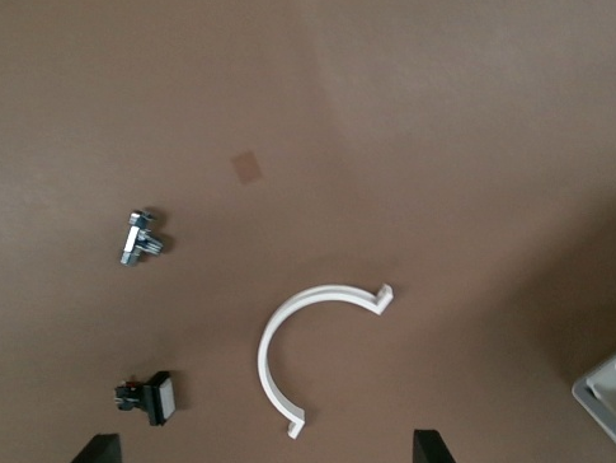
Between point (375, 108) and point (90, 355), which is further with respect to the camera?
point (90, 355)

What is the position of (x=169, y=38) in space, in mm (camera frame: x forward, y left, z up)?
(480, 134, 185)

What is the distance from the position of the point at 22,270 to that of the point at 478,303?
492mm

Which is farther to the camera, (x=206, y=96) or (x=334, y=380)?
(x=334, y=380)

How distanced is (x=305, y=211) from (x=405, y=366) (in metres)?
0.20

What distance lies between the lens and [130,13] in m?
0.48

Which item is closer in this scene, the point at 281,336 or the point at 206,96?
the point at 206,96

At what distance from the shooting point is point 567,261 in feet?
1.70

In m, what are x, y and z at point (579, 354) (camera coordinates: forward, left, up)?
(0.537, -0.299, -0.135)

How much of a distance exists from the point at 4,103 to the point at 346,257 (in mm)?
378

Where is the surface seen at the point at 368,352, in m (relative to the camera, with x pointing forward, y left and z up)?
(0.537, -0.067, -0.134)

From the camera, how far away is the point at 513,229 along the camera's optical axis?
51.2cm

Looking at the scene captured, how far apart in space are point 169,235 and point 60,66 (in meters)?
0.20

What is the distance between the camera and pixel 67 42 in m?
0.48

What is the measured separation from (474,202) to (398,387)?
218mm

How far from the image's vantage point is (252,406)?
1.802 feet

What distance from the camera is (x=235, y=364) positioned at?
54.0 cm

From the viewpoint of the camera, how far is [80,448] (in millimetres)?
559

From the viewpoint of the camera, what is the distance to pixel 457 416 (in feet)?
1.81

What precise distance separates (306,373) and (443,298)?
17.1cm

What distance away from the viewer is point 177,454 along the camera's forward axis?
561mm
